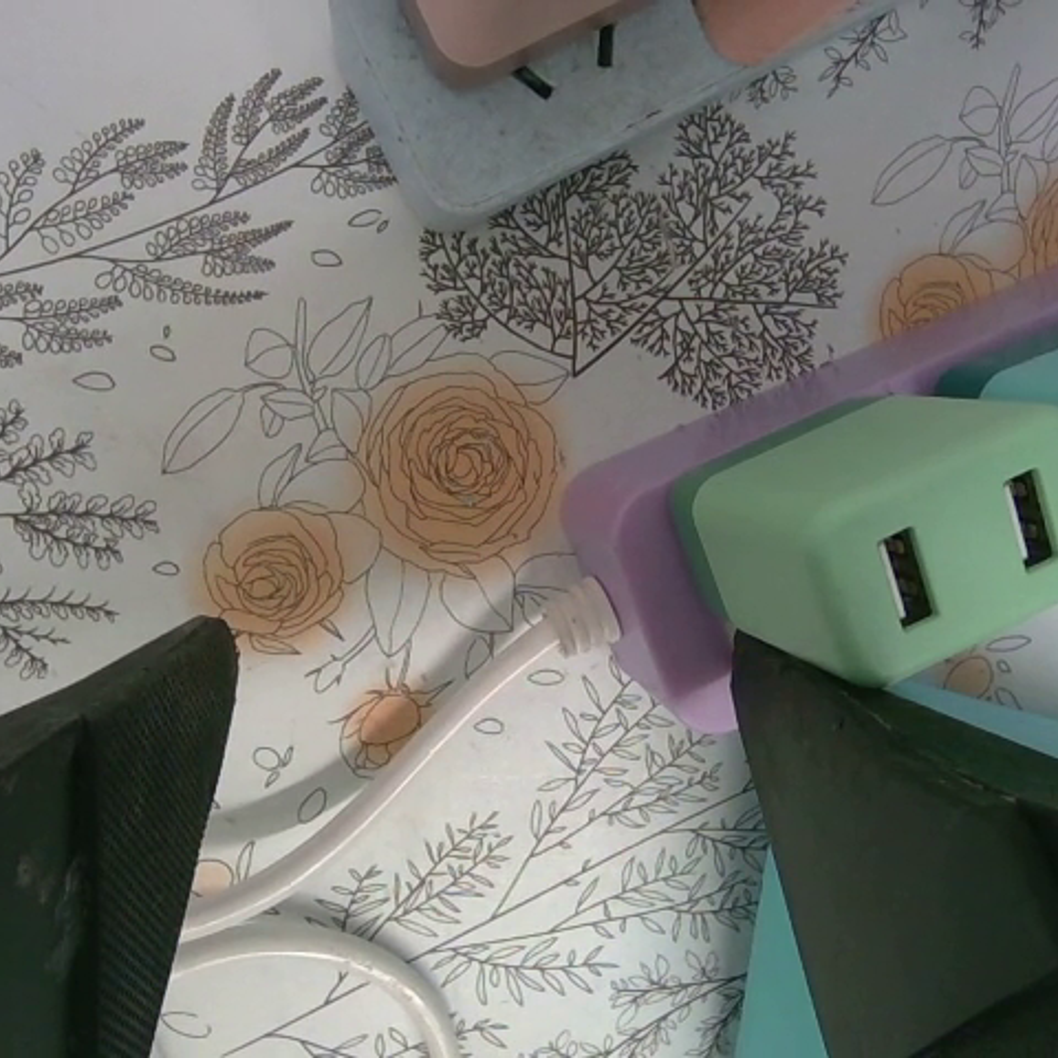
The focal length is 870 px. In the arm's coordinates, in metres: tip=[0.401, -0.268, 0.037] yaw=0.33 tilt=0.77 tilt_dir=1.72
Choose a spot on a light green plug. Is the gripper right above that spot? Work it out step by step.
Light green plug: pixel (902, 530)
Where the gripper would land: (458, 607)
Gap right in the image ~ 0.044 m
Gap up in the image ~ 0.024 m
Image right, in the arm's axes = (cos(yaw), sin(yaw)) = (cos(0.33), sin(0.33)) = (0.946, 0.324)
Image up, in the arm's axes = (-sin(yaw), cos(yaw)) = (-0.324, 0.946)
Move = gap right * image right + gap up * image up = 0.044 * (0.946, 0.324) + 0.024 * (-0.324, 0.946) = (0.034, 0.037) m
New position = tip + move = (0.401, -0.268) + (0.034, 0.037) = (0.435, -0.231) m
Length of the move = sqrt(0.034**2 + 0.037**2) = 0.050 m
Lined up (within 0.02 m)? 0.050 >= 0.02, so no
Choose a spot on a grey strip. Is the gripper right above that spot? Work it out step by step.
Grey strip: pixel (501, 113)
Where the gripper would land: (458, 607)
Gap right in the image ~ 0.003 m
Gap up in the image ~ 0.086 m
Image right, in the arm's axes = (cos(yaw), sin(yaw)) = (cos(0.33), sin(0.33)) = (0.946, 0.324)
Image up, in the arm's axes = (-sin(yaw), cos(yaw)) = (-0.324, 0.946)
Move = gap right * image right + gap up * image up = 0.003 * (0.946, 0.324) + 0.086 * (-0.324, 0.946) = (-0.025, 0.082) m
New position = tip + move = (0.401, -0.268) + (-0.025, 0.082) = (0.376, -0.186) m
Length of the move = sqrt((-0.025)**2 + 0.082**2) = 0.086 m
Lined up (within 0.02 m)? 0.086 >= 0.02, so no
